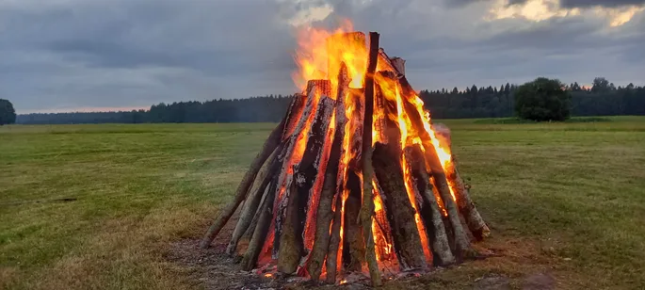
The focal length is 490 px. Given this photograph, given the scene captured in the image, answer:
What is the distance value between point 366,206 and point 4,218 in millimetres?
8833

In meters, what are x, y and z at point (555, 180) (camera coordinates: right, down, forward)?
(6.62, 1.00, 13.91)

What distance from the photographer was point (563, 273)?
6086 millimetres

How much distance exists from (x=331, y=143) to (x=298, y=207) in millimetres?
983

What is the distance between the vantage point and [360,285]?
5.68 meters

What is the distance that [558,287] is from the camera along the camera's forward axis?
5617 mm

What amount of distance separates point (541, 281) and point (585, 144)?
75.7 feet

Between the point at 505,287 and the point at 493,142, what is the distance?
2498 cm

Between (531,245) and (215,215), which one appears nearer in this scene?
(531,245)

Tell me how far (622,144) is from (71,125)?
3019 inches

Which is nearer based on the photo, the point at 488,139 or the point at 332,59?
the point at 332,59

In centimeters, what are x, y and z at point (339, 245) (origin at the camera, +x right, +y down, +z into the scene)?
(21, 126, 613)

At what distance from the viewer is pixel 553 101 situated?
2793 inches

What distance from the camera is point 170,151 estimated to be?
28.5 metres

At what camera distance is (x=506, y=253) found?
269 inches

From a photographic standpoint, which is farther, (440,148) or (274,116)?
(274,116)

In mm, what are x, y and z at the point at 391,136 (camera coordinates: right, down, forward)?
(944, -110, 6715)

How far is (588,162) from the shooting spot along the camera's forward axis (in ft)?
58.6

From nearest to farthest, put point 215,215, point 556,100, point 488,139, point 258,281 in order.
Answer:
point 258,281 → point 215,215 → point 488,139 → point 556,100

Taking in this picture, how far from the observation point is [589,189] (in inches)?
485

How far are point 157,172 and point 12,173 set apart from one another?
5.71m

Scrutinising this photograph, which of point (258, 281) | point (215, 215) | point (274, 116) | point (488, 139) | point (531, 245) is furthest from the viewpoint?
point (274, 116)

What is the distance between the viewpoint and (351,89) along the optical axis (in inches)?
275
